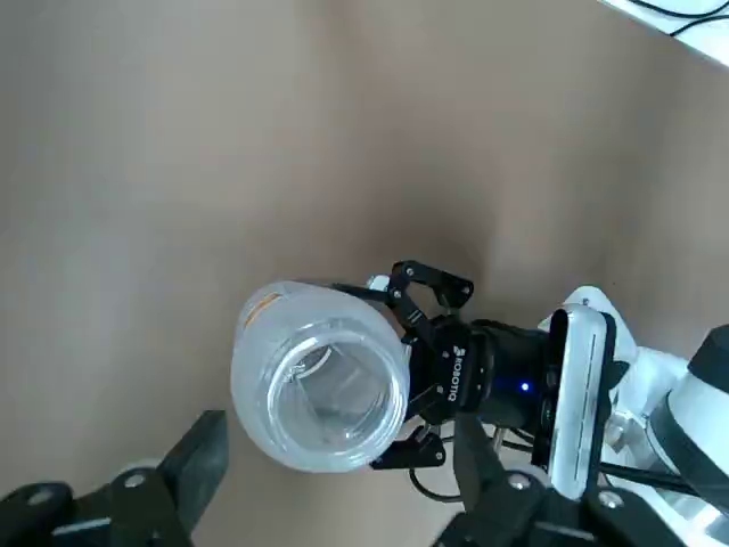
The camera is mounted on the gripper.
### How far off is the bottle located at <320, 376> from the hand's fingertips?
3.9 inches.

